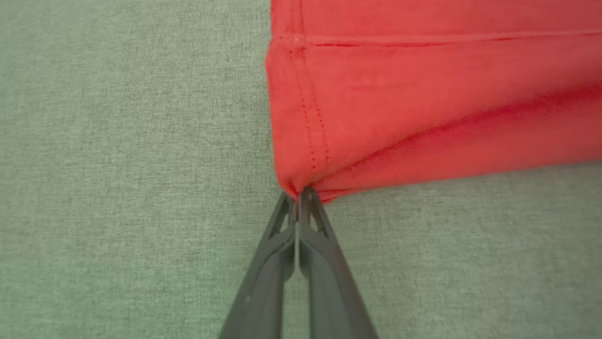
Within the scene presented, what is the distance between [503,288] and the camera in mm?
104

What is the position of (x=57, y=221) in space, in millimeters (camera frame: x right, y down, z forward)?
(-112, 24, 120)

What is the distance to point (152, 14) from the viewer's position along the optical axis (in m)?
0.159

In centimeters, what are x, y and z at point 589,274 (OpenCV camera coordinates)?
(11.4, 4.1, 10.4)

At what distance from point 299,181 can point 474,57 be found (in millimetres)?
97

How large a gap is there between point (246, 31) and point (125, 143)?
0.083 m

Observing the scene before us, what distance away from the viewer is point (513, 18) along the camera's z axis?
13.7 cm

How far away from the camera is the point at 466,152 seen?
0.115 meters

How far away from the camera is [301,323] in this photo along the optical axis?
10.4 cm

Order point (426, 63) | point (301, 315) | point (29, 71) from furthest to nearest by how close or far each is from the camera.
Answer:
point (29, 71) → point (426, 63) → point (301, 315)

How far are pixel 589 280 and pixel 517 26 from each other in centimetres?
11.7

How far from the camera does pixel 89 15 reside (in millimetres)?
165

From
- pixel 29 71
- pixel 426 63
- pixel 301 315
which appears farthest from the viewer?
pixel 29 71

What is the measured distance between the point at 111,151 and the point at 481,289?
0.563 feet

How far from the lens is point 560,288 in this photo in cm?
10.3

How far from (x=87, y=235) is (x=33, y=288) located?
0.112 feet

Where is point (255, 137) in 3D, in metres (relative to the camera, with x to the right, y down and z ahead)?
(-0.021, -0.014, 0.127)

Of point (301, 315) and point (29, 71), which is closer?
point (301, 315)

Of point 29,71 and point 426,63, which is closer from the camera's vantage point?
point 426,63

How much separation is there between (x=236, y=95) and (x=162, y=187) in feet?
0.180

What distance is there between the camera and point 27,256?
117 mm

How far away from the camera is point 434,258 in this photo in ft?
0.356
